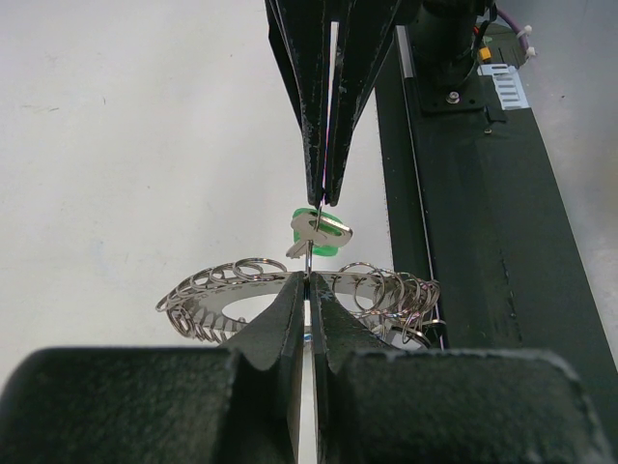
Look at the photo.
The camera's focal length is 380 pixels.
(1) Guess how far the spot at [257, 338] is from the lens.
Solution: 0.084 metres
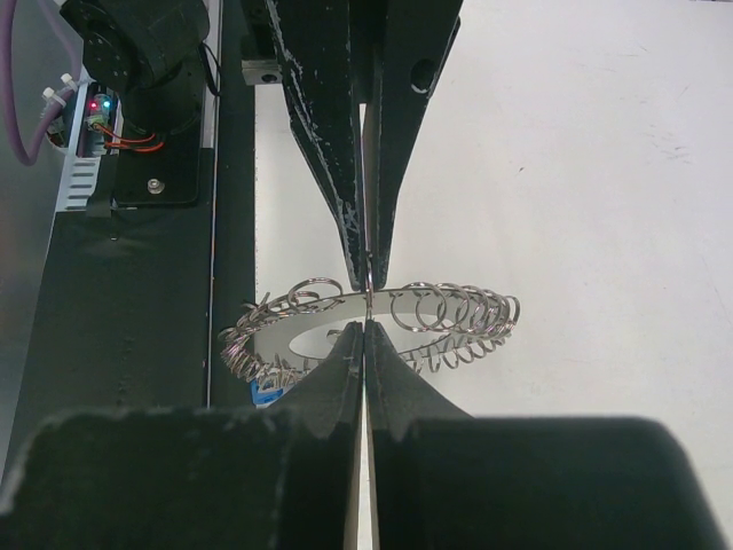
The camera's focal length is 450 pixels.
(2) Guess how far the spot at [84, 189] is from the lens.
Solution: 0.382 metres
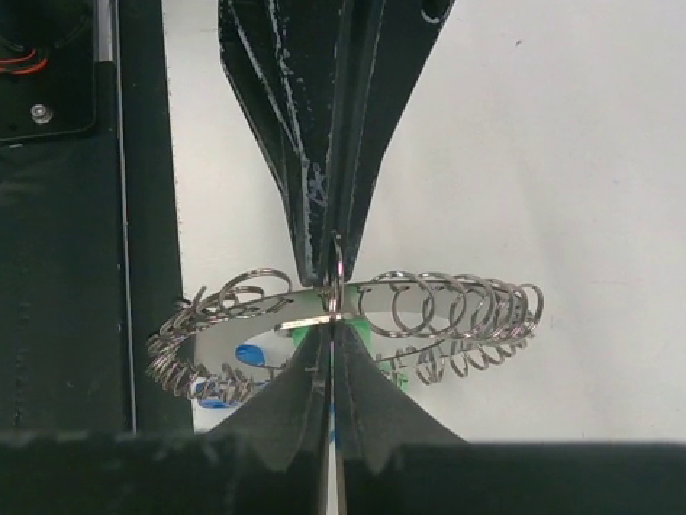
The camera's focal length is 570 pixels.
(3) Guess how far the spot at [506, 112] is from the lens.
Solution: 0.419 metres
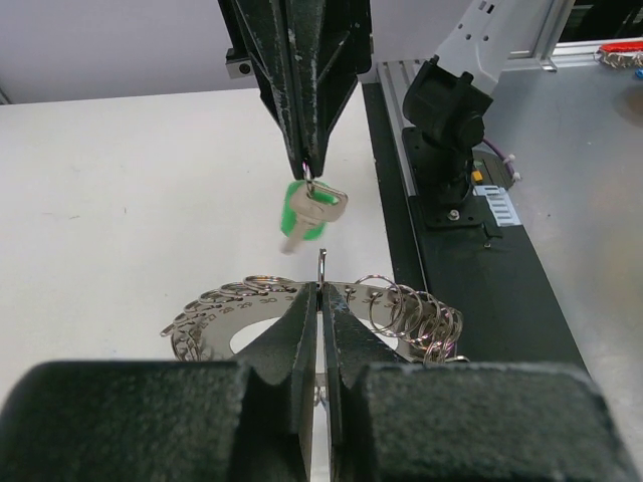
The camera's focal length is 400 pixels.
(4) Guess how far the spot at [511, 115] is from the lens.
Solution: 0.620 metres
